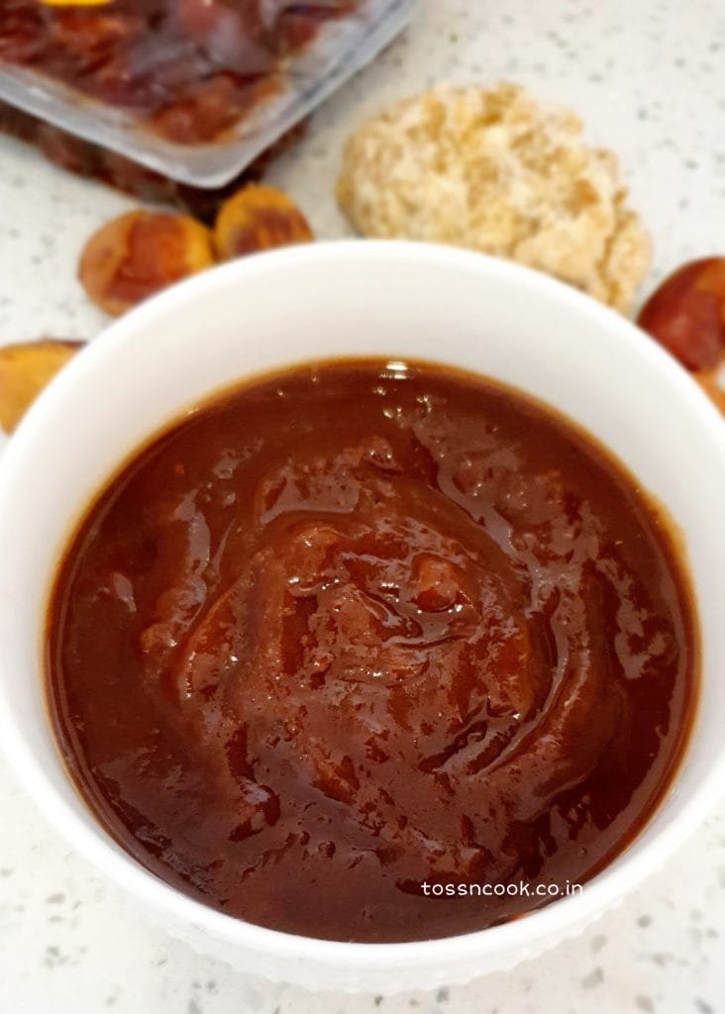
what's the real distance the dark brown chutney at (372, 654) to the orange-brown fruit piece at (141, 257)
A rough figure will do. Say it as you would aloud.
Answer:
One hundred one millimetres.
What's the distance to the dark brown chutney at (372, 654) from the camera position? A rough figure will do. Say it as you would aloud.
Answer:
Two hundred forty-one millimetres.
Which is at a greater distance from the camera, pixel (107, 484) or the orange-brown fruit piece at (141, 257)?
Answer:
The orange-brown fruit piece at (141, 257).
Please report the distance between the lens and pixel (73, 70). A rough figure will do. Say it as you would aloud.
Answer:
Three hundred six millimetres.
How far away does the crumbly jaggery block at (498, 187) sit from the point where this was shot? A rough figure will do. Say it as you would aloud.
Answer:
Three hundred five millimetres.
